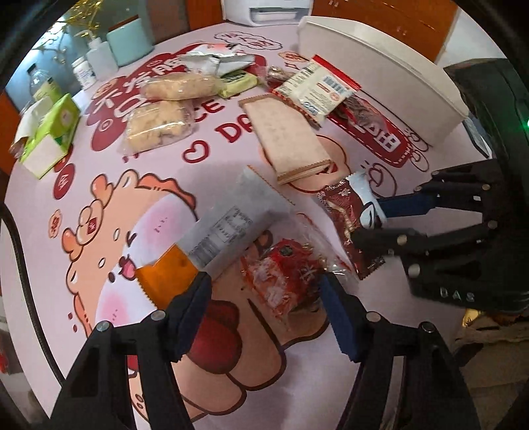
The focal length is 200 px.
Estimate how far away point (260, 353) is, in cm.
12.7
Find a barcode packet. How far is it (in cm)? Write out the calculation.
Location: (219, 237)
Endpoints: (213, 207), (251, 243)
Apparent size = sqrt((251 - 213)^2 + (243 - 207)^2) = 52 px
True size ≈ 3.8 cm
Depth = focal length * true size / apparent size = 200 * 3.8 / 52 = 14.6 cm
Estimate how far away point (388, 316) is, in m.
0.135
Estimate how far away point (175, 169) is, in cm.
18.1
